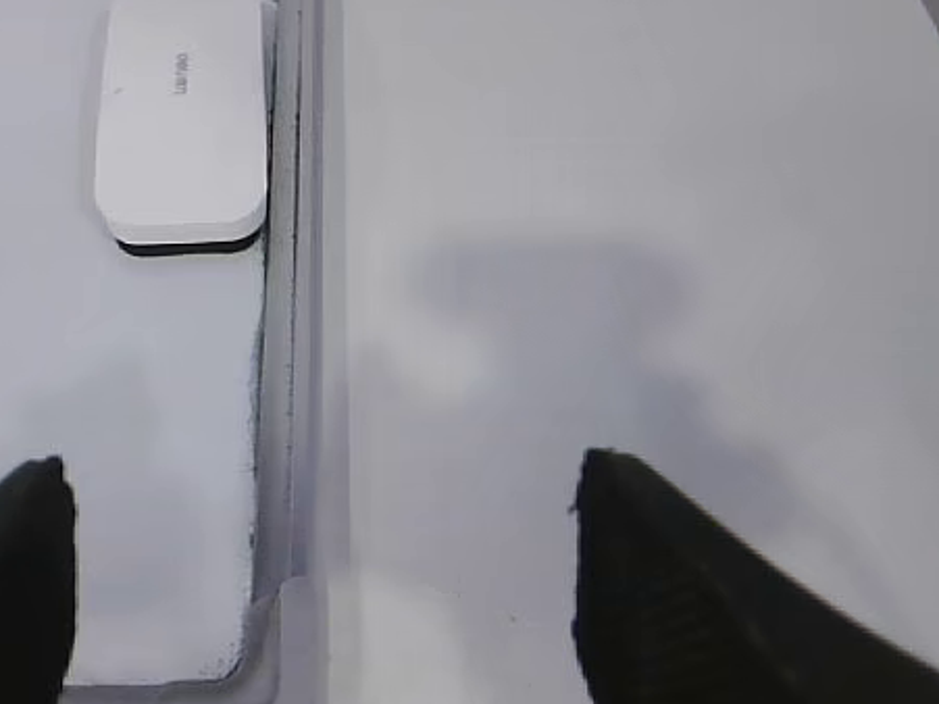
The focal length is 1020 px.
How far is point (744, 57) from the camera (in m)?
0.457
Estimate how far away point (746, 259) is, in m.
0.389
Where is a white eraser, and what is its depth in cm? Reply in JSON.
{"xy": [184, 115], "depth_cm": 37.1}
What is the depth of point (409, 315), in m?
0.372
